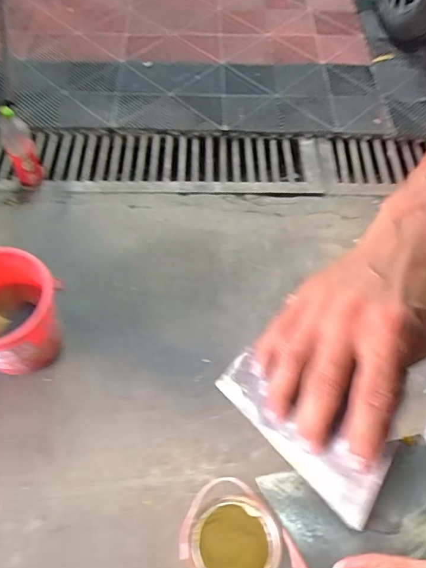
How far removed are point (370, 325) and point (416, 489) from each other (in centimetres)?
11.8

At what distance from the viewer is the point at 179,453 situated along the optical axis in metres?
1.005

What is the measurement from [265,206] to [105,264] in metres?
0.533

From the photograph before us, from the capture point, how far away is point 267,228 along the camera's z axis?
4.547ft

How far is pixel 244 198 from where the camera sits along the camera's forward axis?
1474 millimetres

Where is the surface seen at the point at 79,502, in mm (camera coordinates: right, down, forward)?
(-279, 456, 935)

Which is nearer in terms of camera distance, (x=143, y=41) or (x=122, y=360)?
(x=122, y=360)

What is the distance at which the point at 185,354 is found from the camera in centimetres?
114.1

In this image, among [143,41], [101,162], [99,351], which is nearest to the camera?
[99,351]

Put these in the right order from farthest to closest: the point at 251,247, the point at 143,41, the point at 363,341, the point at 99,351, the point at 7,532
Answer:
the point at 143,41, the point at 251,247, the point at 99,351, the point at 7,532, the point at 363,341

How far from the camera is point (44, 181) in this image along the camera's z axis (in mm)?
1454

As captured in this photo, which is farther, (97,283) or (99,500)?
(97,283)

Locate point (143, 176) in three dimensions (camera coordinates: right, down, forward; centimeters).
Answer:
(-24.4, -37.4, 162.8)

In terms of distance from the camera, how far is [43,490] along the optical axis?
3.079 feet

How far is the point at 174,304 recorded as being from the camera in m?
1.231

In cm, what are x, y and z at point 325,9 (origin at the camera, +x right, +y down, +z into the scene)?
(48.4, -118.6, 208.4)

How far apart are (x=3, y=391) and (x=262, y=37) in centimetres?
167.1

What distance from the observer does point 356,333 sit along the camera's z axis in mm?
285

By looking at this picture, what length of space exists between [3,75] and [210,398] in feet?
4.504

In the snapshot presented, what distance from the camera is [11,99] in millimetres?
1612

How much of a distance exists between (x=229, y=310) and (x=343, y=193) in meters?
0.586

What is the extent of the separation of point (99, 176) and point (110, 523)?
43.92 inches

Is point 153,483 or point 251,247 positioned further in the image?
point 251,247
